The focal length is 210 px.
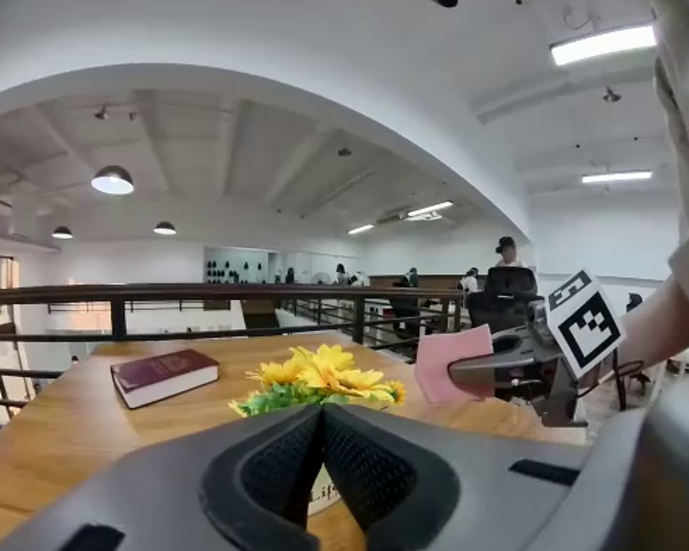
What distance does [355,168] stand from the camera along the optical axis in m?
4.023

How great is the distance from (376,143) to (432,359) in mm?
1760

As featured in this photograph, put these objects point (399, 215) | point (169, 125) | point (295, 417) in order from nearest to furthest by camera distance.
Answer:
point (295, 417)
point (169, 125)
point (399, 215)

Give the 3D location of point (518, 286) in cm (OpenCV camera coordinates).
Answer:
(105.5, 4.3, 111.5)

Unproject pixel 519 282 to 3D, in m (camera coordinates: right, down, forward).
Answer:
(1.065, 0.018, 1.114)

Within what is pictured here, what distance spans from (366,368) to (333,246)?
529.4cm

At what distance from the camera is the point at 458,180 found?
80.90 inches

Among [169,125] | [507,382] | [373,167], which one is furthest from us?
[373,167]

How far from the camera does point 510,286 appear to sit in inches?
45.36

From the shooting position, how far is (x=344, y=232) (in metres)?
5.904

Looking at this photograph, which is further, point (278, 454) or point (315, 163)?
point (315, 163)

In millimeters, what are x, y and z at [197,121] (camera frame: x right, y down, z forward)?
(-2164, -2460, 2468)

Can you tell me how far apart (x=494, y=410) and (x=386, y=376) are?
0.278m

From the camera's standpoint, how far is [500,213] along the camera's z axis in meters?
2.783

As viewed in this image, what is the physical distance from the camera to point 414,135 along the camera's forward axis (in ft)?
5.203

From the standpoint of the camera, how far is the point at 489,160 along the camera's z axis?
2.674 metres

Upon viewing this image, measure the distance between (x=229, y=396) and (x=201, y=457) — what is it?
1.363ft

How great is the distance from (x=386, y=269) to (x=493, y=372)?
5.688 meters

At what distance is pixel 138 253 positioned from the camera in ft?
12.678

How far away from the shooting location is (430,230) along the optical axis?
5.450m

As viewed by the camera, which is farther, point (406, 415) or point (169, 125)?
point (169, 125)

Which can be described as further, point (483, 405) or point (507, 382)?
point (483, 405)

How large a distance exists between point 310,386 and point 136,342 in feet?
2.612
